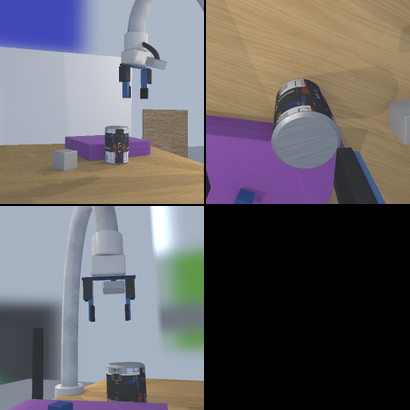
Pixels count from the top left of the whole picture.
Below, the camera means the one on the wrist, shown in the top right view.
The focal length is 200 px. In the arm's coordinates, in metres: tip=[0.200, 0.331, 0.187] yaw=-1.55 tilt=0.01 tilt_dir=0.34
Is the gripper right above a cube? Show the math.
Cube: at (244, 197)
Going straight down, the gripper lands at: (280, 68)
Gap right in the image ≈ -0.061 m
Gap up in the image ≈ -0.181 m
Image right, in the arm's axes = (cos(yaw), sin(yaw)) = (cos(-1.55), sin(-1.55)) = (0.021, -1.000)
Image up, in the arm's axes = (-sin(yaw), cos(yaw)) = (1.000, 0.021)
Move = gap right * image right + gap up * image up = -0.061 * (0.021, -1.000) + (-0.181) * (1.000, 0.021) = (-0.182, 0.057) m
Goal = tip + move = (0.200, 0.331) + (-0.182, 0.057) = (0.018, 0.388) m
Length of the move = sqrt((-0.182)^2 + 0.057^2) = 0.191 m
Lined up (within 0.02 m)? 0.191 >= 0.02, so no
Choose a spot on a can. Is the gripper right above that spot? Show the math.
Can: at (304, 126)
Going straight down, the gripper lands at: (280, 68)
Gap right in the image ≈ 0.025 m
Gap up in the image ≈ -0.030 m
Image right, in the arm's axes = (cos(yaw), sin(yaw)) = (cos(-1.55), sin(-1.55)) = (0.021, -1.000)
Image up, in the arm's axes = (-sin(yaw), cos(yaw)) = (1.000, 0.021)
Move = gap right * image right + gap up * image up = 0.025 * (0.021, -1.000) + (-0.030) * (1.000, 0.021) = (-0.029, -0.026) m
Goal = tip + move = (0.200, 0.331) + (-0.029, -0.026) = (0.171, 0.305) m
Length of the move = sqrt((-0.029)^2 + (-0.026)^2) = 0.039 m
Lined up (within 0.02 m)? 0.039 >= 0.02, so no
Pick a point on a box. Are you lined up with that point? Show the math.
Box: at (248, 161)
Going straight down, the gripper lands at: (280, 68)
Gap right in the image ≈ -0.052 m
Gap up in the image ≈ -0.126 m
Image right, in the arm's axes = (cos(yaw), sin(yaw)) = (cos(-1.55), sin(-1.55)) = (0.021, -1.000)
Image up, in the arm's axes = (-sin(yaw), cos(yaw)) = (1.000, 0.021)
Move = gap right * image right + gap up * image up = -0.052 * (0.021, -1.000) + (-0.126) * (1.000, 0.021) = (-0.127, 0.049) m
Goal = tip + move = (0.200, 0.331) + (-0.127, 0.049) = (0.073, 0.380) m
Length of the move = sqrt((-0.127)^2 + 0.049^2) = 0.136 m
Lined up (within 0.02 m)? 0.136 >= 0.02, so no
